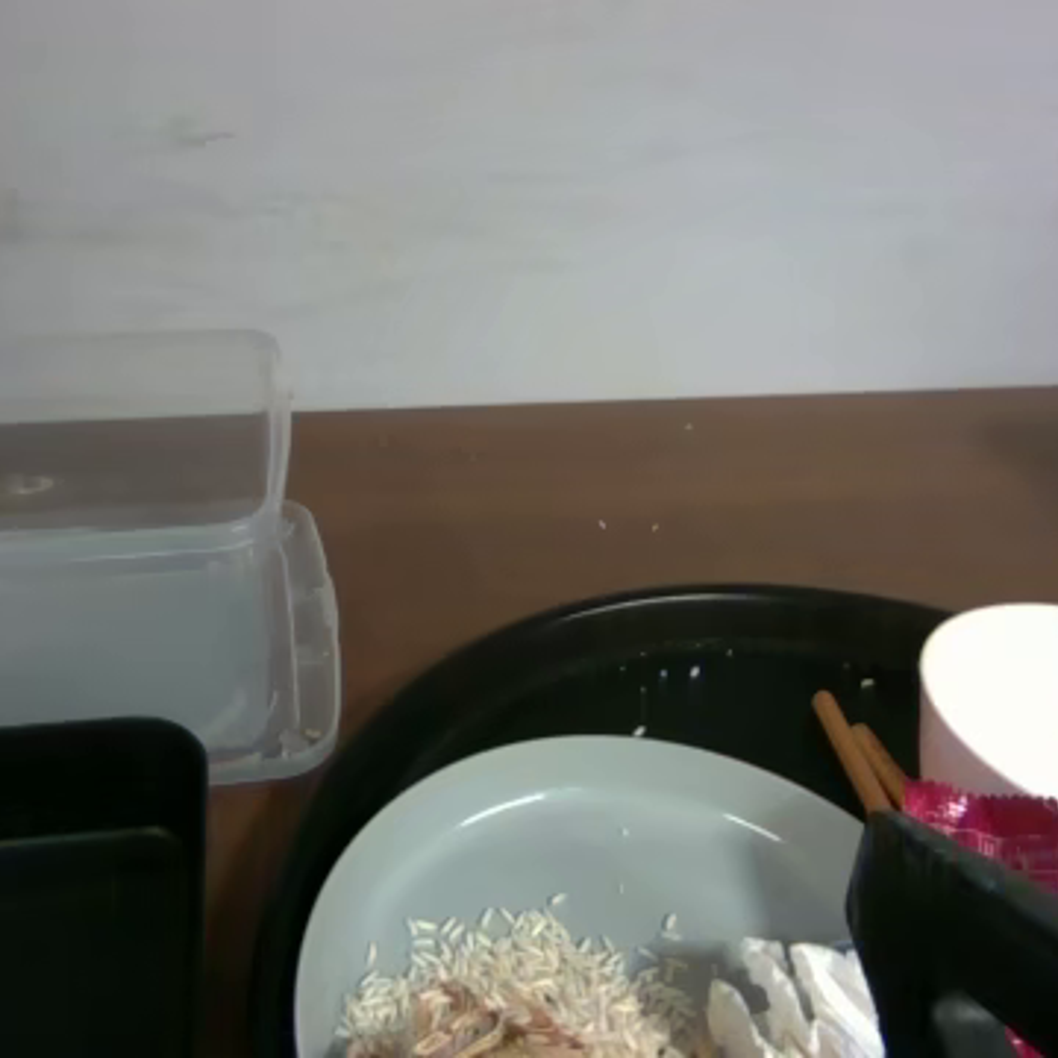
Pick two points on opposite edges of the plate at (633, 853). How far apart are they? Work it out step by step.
Actual size ≈ 16.9 cm
Edge pixels: (307, 923), (841, 809)
Apparent size = √((841 - 307)² + (923 - 809)²) = 546 px
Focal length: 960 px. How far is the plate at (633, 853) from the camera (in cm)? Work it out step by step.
Distance from the camera = focal length × actual size / apparent size = 960 × 16.9 / 546 = 29.7 cm
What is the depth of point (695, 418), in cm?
62.3
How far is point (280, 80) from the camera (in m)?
0.537
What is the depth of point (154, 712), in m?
0.327
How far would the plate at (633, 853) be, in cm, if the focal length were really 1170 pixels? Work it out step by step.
Distance from the camera = focal length × actual size / apparent size = 1170 × 16.9 / 546 = 36.2 cm
